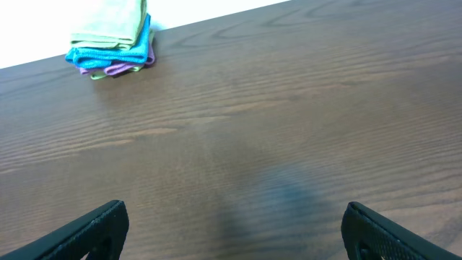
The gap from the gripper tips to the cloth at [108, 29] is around 40.1 cm.
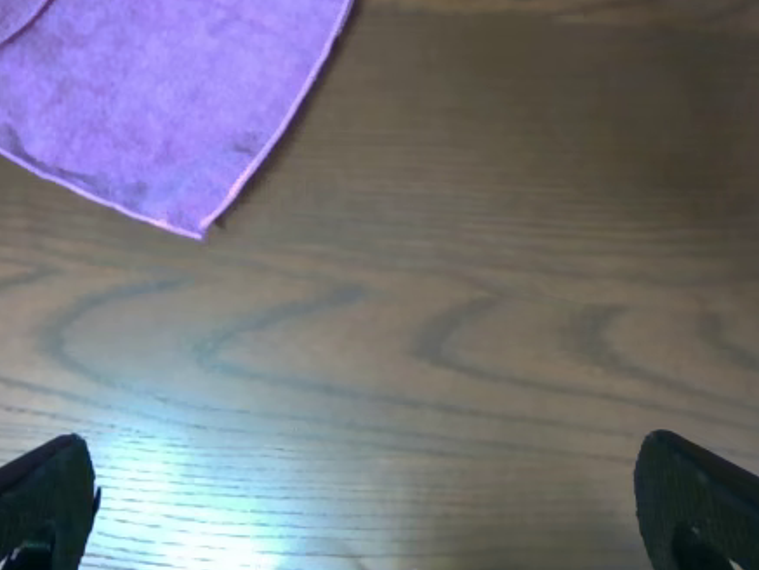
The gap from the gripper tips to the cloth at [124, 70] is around 34.8 cm.
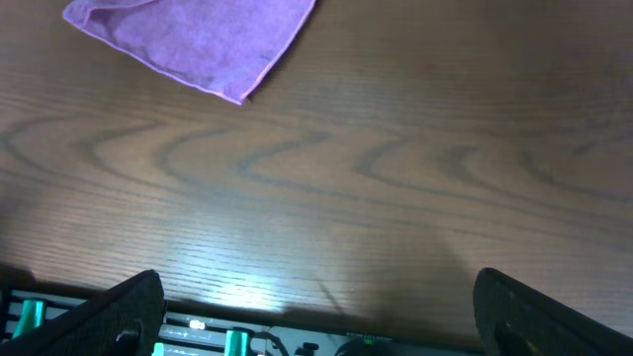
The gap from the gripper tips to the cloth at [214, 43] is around 36.3 cm.
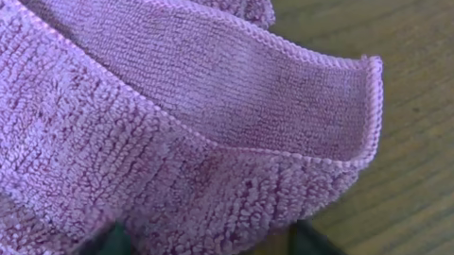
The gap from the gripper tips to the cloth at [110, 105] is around 5.4 cm.
